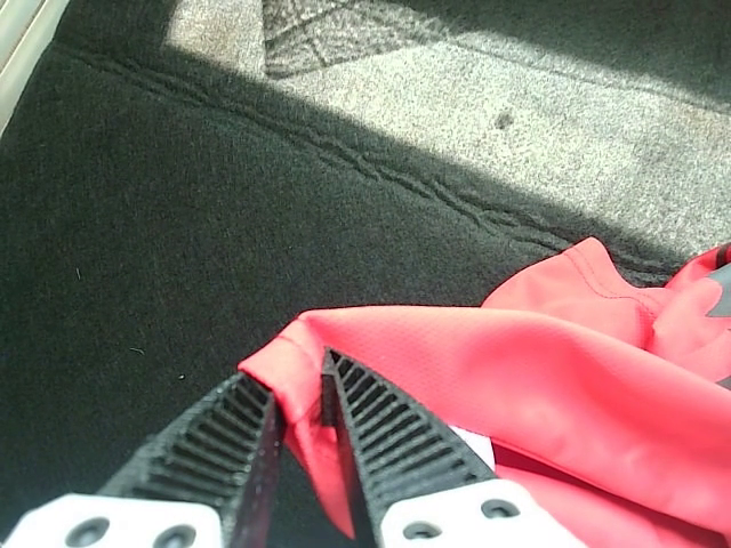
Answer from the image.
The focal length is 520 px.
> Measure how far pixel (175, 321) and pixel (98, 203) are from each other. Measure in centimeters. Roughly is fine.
10 centimeters
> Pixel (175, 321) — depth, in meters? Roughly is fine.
0.32 meters
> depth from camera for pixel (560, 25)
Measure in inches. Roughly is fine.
12 inches
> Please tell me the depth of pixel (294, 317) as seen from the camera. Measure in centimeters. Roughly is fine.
30 centimeters
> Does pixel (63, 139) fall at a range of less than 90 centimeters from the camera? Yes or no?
Yes
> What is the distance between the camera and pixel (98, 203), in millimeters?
348 millimeters
